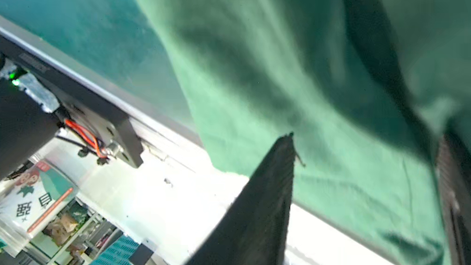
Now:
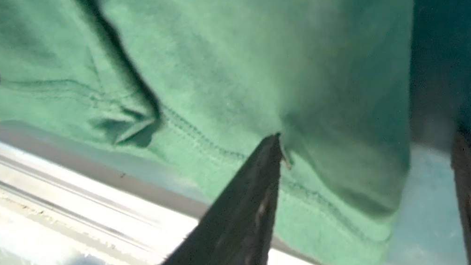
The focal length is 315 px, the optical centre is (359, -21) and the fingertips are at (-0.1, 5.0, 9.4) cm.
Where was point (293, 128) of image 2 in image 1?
out of view
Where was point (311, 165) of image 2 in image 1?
out of view
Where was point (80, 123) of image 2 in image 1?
[366, 227]
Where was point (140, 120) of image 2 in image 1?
[437, 251]
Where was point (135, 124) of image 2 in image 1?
[434, 253]
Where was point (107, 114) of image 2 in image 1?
[404, 233]
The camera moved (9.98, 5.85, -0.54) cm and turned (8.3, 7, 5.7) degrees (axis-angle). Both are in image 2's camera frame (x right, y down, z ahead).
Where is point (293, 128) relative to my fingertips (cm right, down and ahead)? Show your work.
Match in image 1: out of view, so can't triangulate
Depth by eye ~ 9.1 cm
Right of the camera ~ -1.9 cm
Down from the camera ~ 4.0 cm
Offset = (right, down, depth) - fingertips = (-1.9, 4.0, 9.1) - (-0.1, 5.0, 9.4) = (-1.8, -1.0, -0.3) cm
Is that point where the fingertips would close? maybe
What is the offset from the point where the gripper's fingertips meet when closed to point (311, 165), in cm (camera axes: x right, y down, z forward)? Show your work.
Match in image 1: out of view, so can't triangulate
Depth by eye ~ 9.5 cm
Right of the camera ~ -1.5 cm
Down from the camera ~ 5.3 cm
Offset = (right, down, depth) - fingertips = (-1.5, 5.3, 9.5) - (-0.1, 5.0, 9.4) = (-1.4, 0.3, 0.1) cm
Is that point where the fingertips would close? yes
